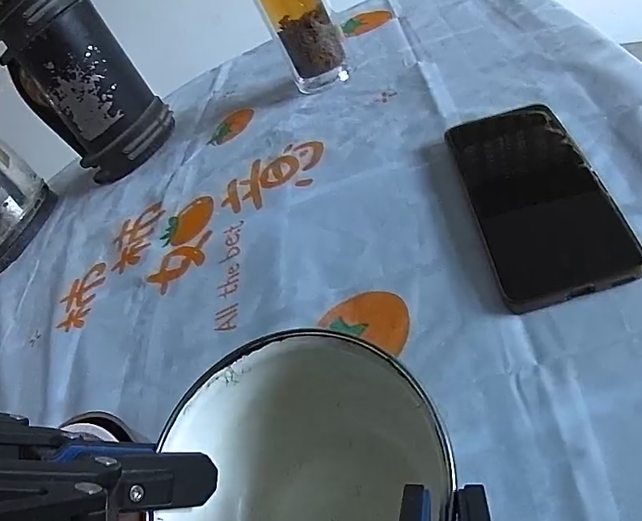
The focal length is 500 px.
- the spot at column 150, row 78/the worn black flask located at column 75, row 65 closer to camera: the worn black flask located at column 75, row 65
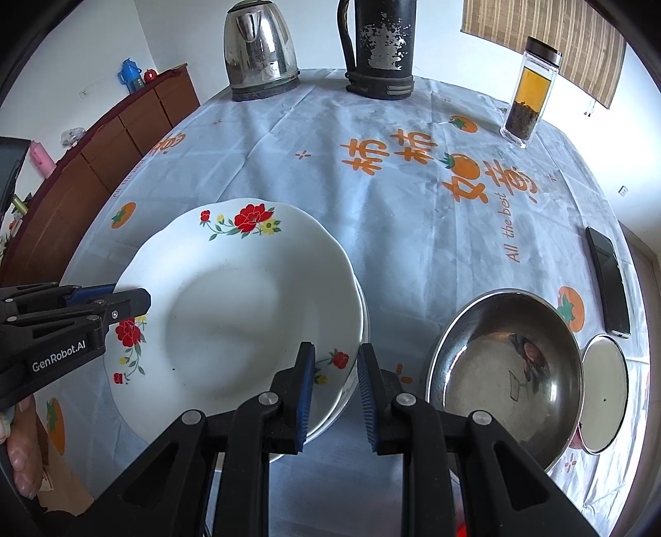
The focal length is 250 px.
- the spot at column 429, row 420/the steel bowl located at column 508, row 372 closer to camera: the spot at column 429, row 420
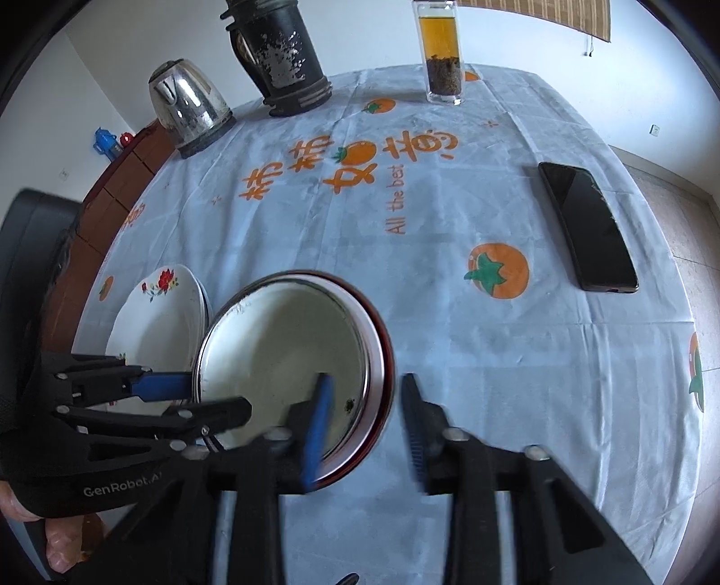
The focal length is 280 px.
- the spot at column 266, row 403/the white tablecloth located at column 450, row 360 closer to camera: the spot at column 266, row 403
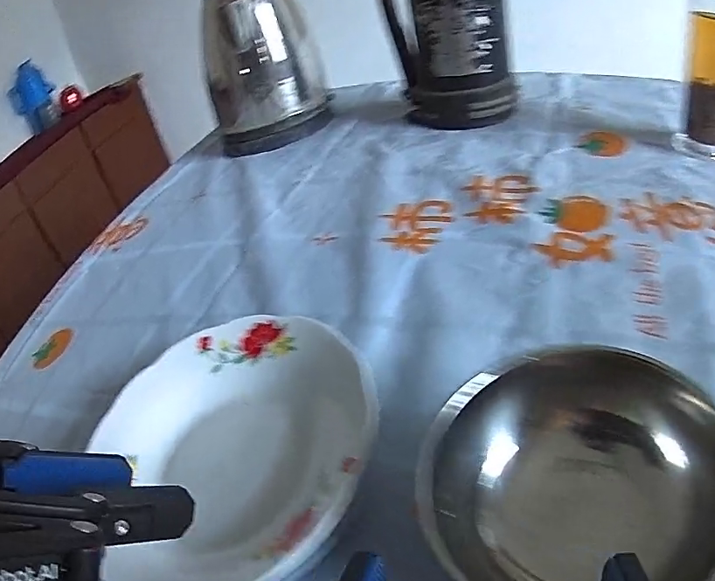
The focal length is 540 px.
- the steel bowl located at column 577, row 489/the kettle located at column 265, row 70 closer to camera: the steel bowl
